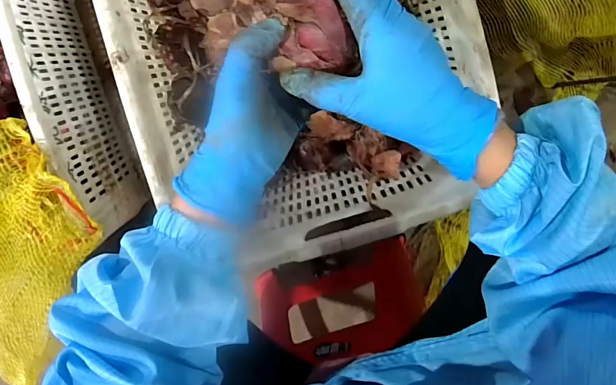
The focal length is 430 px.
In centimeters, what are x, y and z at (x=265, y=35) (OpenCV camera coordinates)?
(-2.5, -9.5, 24.8)

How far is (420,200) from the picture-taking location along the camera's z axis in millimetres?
536

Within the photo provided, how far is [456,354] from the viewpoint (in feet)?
1.349

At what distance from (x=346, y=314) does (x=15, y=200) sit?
66.4 cm

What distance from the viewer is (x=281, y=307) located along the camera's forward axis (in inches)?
28.86

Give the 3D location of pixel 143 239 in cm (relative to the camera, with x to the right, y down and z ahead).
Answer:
(-11.7, 3.7, 29.6)

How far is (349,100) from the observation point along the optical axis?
0.880 ft

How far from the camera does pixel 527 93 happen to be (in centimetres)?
75.0

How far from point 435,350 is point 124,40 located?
19.62 inches

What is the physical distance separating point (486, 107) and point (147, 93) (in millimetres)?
385

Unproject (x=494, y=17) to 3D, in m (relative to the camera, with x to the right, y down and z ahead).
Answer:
(0.296, -0.246, 0.572)

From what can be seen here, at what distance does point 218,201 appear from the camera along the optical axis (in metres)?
0.296

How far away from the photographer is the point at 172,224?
296mm

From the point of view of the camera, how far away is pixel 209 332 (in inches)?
11.62

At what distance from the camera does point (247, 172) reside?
0.968 ft

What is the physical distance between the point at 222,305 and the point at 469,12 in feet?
1.295
